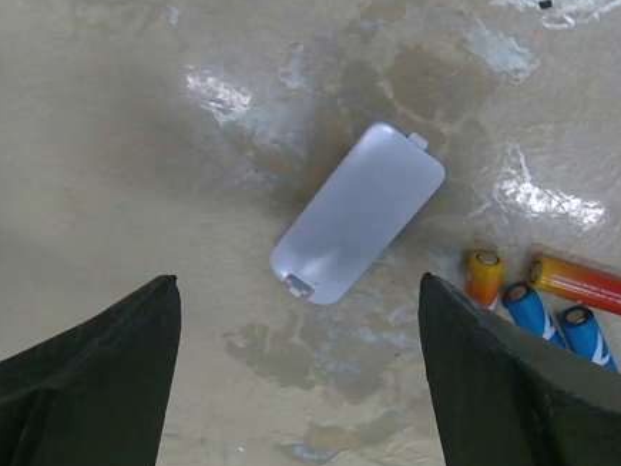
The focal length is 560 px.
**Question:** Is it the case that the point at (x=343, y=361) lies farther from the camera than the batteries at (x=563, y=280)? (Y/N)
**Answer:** Y

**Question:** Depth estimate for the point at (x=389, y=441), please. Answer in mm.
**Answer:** Approximately 220 mm

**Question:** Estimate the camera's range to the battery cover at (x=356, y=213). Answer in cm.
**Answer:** Approximately 17.4 cm

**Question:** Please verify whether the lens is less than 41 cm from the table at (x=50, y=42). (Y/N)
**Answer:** Y

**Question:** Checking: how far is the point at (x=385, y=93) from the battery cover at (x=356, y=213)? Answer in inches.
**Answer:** Approximately 1.5 in

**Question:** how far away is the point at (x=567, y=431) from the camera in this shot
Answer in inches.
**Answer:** Approximately 2.6 in

